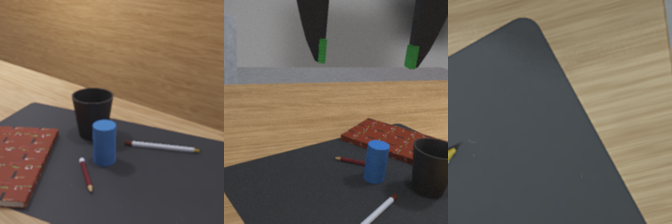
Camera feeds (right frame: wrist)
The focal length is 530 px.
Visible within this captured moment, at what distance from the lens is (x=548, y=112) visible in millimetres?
389

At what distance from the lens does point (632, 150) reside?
0.411 m

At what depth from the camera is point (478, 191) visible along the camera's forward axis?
41.2cm

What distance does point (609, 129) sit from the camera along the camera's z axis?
1.316 feet

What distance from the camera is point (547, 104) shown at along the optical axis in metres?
0.386

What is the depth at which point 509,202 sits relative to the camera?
1.377 ft

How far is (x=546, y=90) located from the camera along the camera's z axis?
0.381 meters
